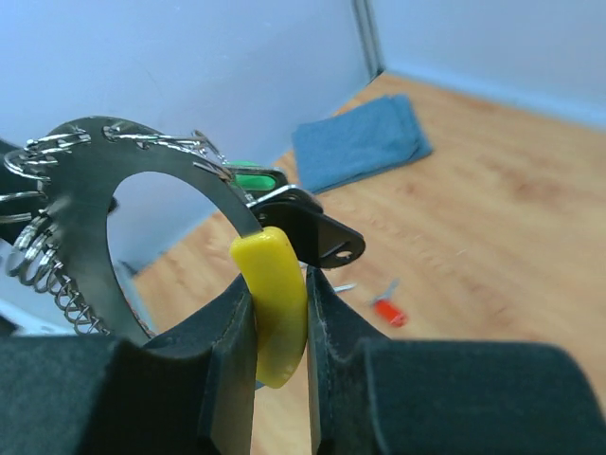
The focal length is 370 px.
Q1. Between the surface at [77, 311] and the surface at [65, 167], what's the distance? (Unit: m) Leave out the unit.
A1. 0.064

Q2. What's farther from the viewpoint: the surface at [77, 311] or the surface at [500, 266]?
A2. surface at [500, 266]

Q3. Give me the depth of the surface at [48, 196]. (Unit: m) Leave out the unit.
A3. 0.112

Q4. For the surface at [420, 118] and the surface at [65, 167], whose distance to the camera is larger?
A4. surface at [420, 118]

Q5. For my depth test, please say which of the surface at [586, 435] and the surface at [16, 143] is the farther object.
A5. surface at [16, 143]

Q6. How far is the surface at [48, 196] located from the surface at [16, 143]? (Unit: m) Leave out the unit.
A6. 0.577

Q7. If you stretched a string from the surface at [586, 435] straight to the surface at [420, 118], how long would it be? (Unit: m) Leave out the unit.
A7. 0.745

